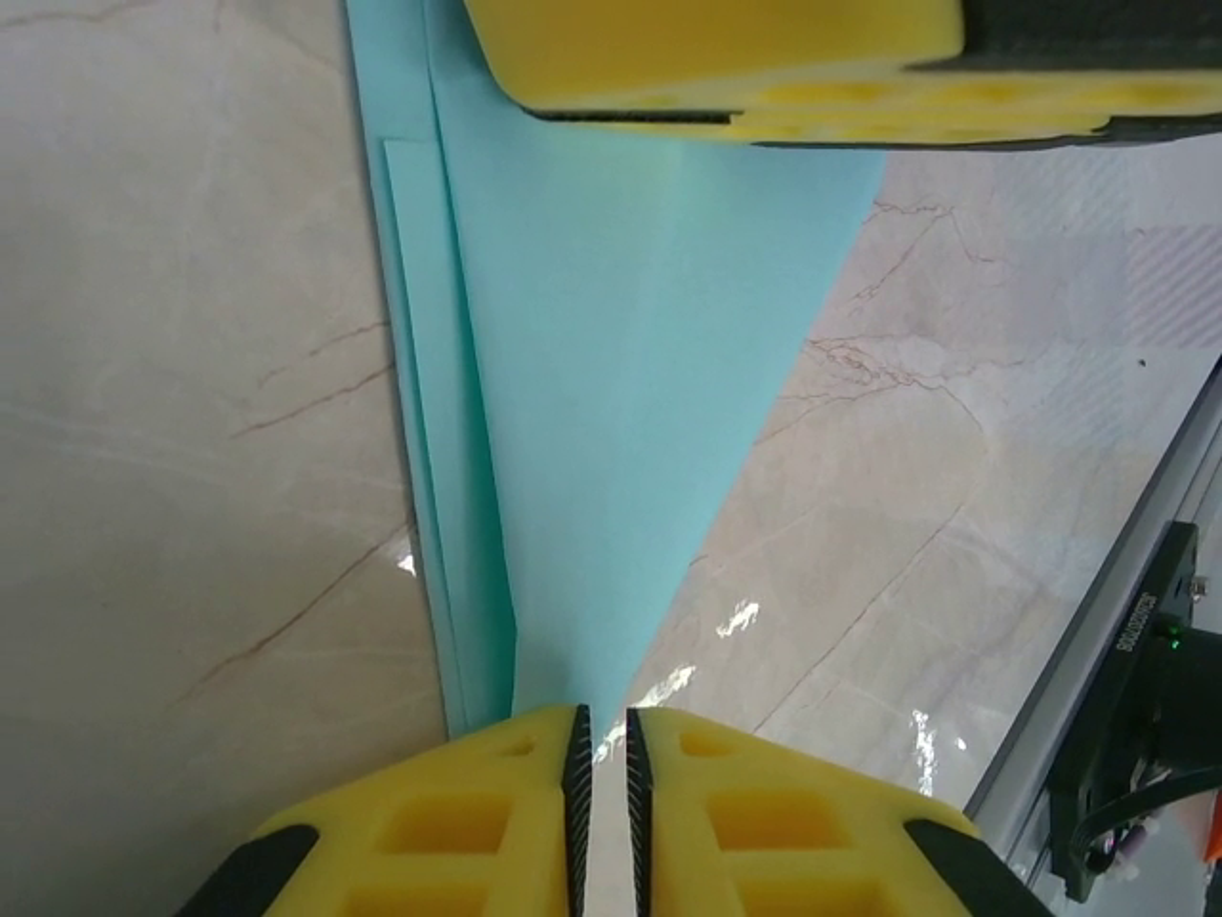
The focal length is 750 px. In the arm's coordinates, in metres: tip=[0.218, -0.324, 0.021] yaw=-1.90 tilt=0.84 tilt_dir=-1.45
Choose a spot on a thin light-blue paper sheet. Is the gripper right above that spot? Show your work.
Thin light-blue paper sheet: at (604, 295)
Where the gripper would land: (570, 727)
Offset right in the image ~ 0.004 m
Offset up in the image ~ 0.055 m
Image right, in the arm's axes = (cos(yaw), sin(yaw)) = (cos(-1.90), sin(-1.90)) = (-0.323, -0.946)
Image up, in the arm's axes = (-sin(yaw), cos(yaw)) = (0.946, -0.323)
Move = offset right * image right + offset up * image up = 0.004 * (-0.323, -0.946) + 0.055 * (0.946, -0.323) = (0.051, -0.022) m
New position = tip + move = (0.218, -0.324) + (0.051, -0.022) = (0.269, -0.346) m
Length of the move = sqrt(0.051**2 + (-0.022)**2) = 0.056 m
Lined up (within 0.02 m)? 0.056 >= 0.02, so no
